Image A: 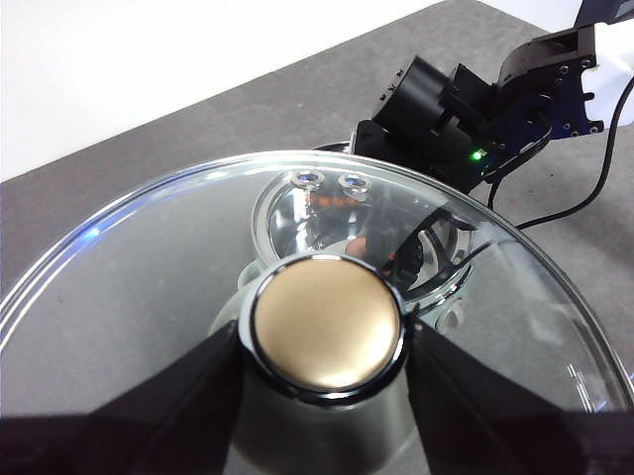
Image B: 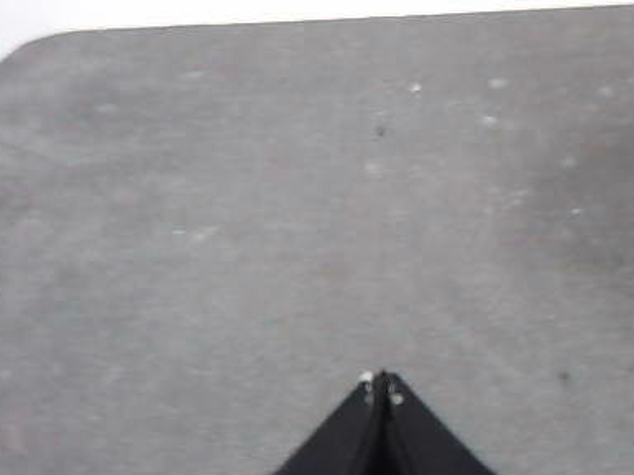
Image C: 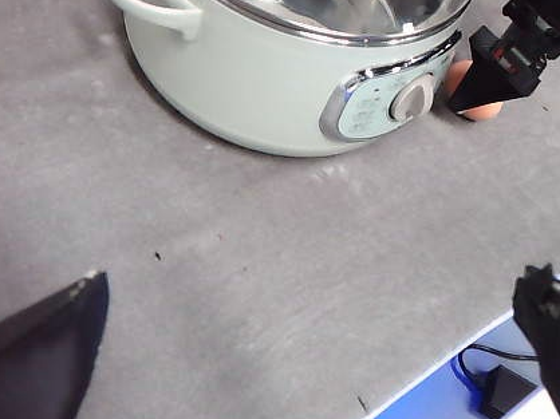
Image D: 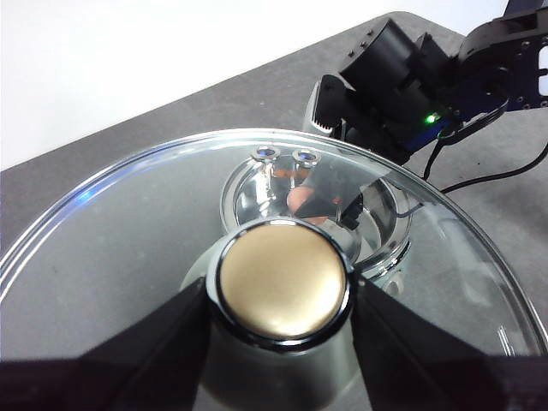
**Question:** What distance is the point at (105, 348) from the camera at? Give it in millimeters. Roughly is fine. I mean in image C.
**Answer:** ~368 mm

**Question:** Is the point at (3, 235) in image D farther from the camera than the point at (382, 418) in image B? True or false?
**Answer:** true

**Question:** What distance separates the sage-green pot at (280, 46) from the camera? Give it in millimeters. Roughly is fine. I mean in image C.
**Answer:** ~353 mm

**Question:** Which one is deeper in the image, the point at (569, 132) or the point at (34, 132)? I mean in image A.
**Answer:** the point at (34, 132)

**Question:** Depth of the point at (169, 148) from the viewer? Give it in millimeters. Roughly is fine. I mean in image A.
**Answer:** ~794 mm

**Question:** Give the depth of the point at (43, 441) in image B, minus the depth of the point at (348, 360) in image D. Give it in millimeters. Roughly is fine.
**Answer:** 178 mm

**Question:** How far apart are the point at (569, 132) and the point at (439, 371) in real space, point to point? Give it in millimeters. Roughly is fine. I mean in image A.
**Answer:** ~306 mm

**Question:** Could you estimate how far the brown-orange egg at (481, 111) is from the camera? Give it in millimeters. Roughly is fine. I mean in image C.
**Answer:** ~513 mm

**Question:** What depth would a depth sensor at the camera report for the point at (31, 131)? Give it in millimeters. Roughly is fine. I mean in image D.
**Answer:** ~723 mm

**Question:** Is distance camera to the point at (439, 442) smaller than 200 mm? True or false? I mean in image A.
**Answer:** true

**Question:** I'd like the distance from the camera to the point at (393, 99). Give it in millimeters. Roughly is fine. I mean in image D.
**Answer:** ~327 mm

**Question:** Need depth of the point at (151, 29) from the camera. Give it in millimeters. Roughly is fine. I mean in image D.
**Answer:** ~758 mm

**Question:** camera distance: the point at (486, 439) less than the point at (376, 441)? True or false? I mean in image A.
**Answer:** true

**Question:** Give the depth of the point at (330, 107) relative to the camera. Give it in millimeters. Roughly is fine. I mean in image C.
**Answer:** ~391 mm

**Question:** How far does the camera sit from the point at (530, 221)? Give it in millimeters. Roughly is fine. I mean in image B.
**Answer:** ~406 mm

